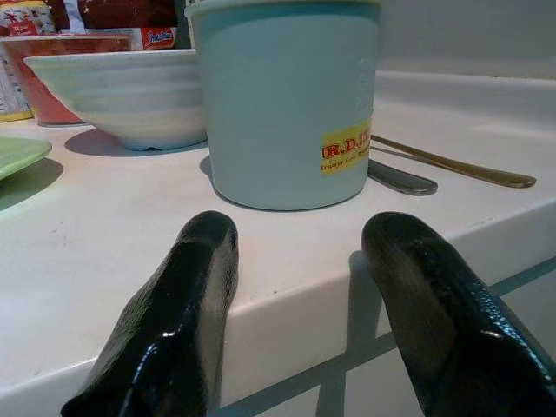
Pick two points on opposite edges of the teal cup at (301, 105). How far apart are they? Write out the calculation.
Physical size ≈ 7.4 cm
Endpoints: (204, 105), (372, 105)
Size in pixels = 372 - 204 = 168 px
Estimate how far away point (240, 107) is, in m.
0.142
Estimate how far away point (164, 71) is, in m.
0.210
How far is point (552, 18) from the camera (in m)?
0.260
